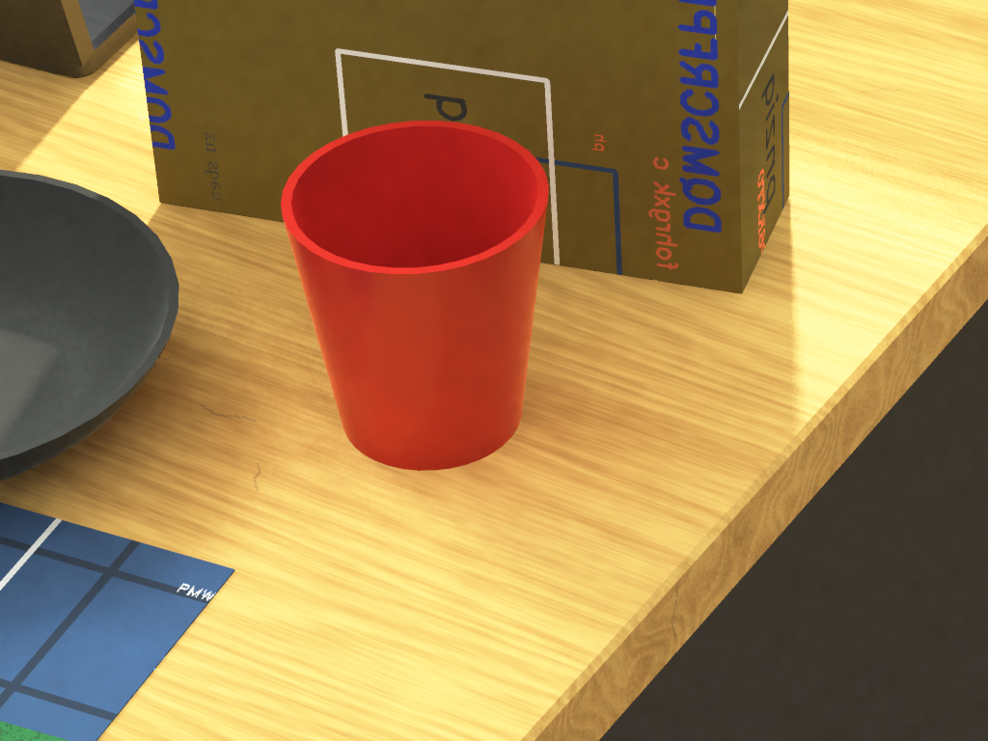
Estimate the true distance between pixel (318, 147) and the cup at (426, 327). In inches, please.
5.5 in
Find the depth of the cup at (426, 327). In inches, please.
43.4 in
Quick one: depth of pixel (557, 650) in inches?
42.5 in
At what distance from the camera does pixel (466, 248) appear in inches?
45.8 in
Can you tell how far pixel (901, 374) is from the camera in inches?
47.3 in
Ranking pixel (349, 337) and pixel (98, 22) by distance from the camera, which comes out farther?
pixel (98, 22)
